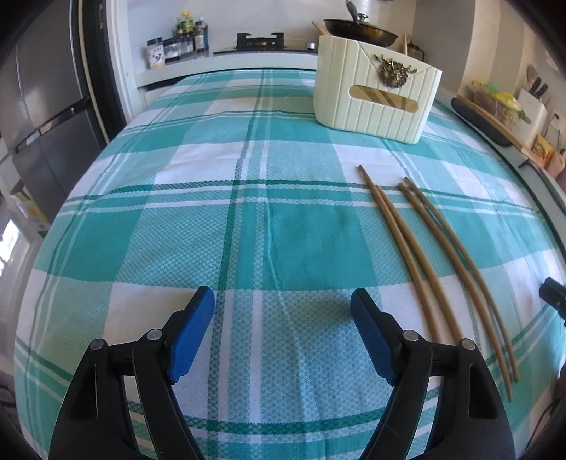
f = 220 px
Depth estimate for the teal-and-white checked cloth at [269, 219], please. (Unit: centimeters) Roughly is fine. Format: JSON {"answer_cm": 16}
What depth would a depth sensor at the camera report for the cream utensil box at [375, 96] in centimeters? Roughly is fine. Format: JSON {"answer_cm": 21}
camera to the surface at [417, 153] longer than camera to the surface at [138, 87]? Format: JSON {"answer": false}
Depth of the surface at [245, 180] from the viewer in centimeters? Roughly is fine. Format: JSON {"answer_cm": 18}
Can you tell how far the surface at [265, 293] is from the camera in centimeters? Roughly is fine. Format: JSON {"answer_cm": 12}
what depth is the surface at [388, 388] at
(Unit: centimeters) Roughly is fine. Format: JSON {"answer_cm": 9}
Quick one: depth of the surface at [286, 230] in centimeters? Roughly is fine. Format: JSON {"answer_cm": 15}
